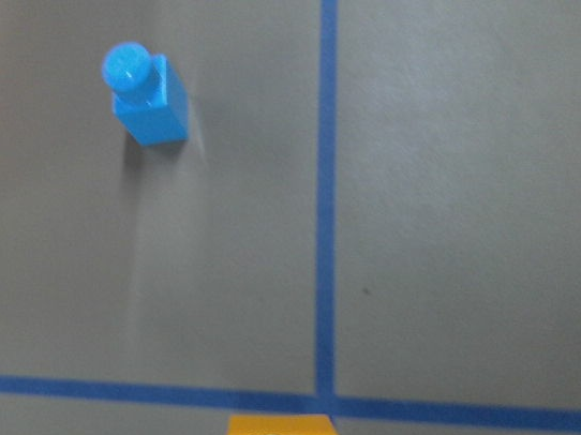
estimated width of the small light-blue block seen at (149,95) (cm)	4.2
